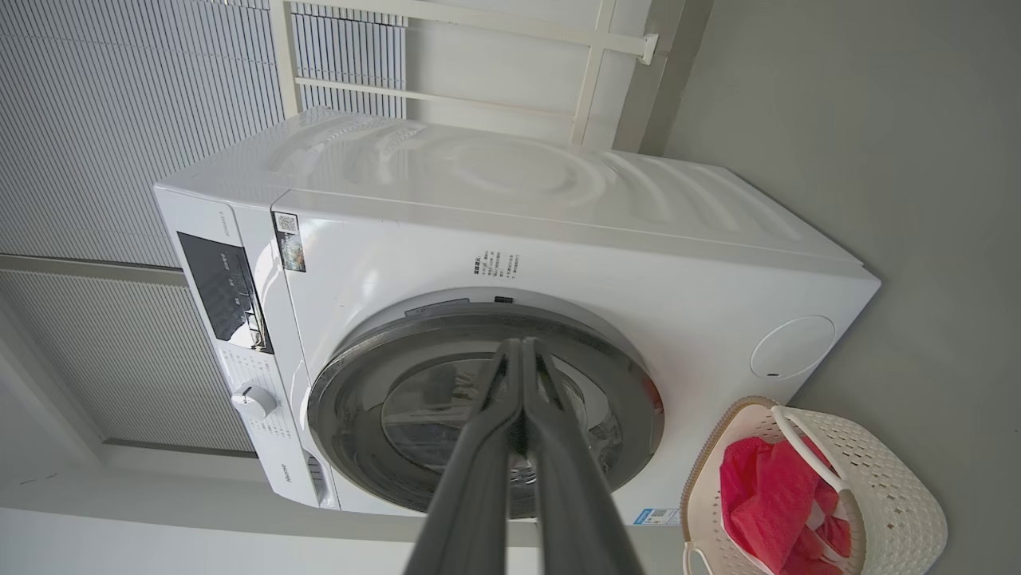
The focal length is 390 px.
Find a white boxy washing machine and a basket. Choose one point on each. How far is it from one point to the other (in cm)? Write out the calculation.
White boxy washing machine: at (392, 242), depth: about 41.9 cm
Basket: at (895, 513), depth: about 33.8 cm
Difference in the image plane: about 54.0 cm
Depth difference = 41.9 - 33.8 = 8.1 cm
Distance = sqrt(difference in the image plane^2 + depth difference^2) = sqrt(54.0^2 + 8.1^2) = 54.6 cm
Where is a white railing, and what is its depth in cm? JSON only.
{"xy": [597, 38], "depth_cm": 105.8}
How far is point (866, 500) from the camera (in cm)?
34.3
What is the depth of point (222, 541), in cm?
154.9
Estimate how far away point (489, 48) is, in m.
1.112
